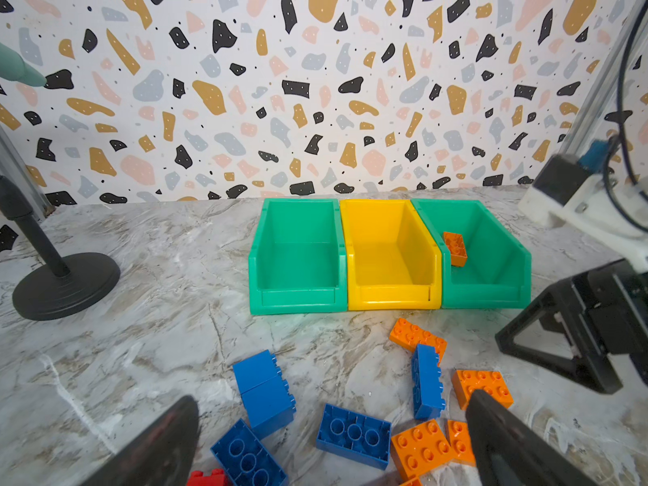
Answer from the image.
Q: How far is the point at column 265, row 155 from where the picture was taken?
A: Approximately 598 mm.
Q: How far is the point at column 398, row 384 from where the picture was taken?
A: Approximately 291 mm.
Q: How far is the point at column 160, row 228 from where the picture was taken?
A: Approximately 495 mm.
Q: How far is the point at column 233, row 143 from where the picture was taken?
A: Approximately 575 mm.
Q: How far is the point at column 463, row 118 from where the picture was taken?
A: Approximately 620 mm.
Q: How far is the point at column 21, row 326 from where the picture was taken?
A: Approximately 332 mm.
